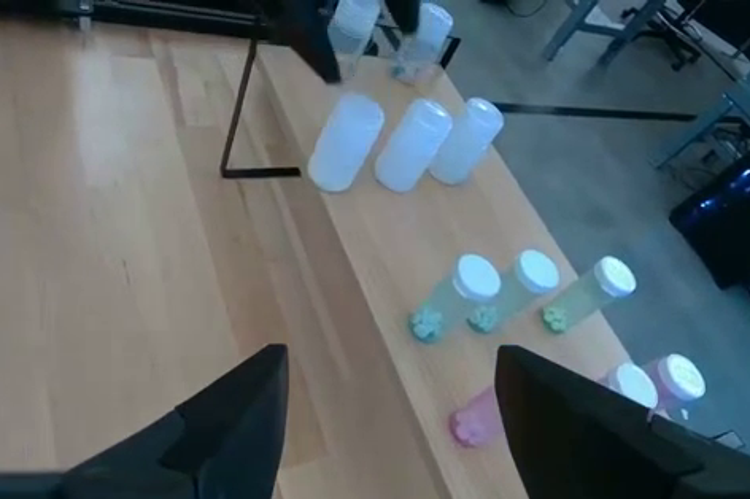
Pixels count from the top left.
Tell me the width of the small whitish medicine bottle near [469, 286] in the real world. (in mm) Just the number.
23
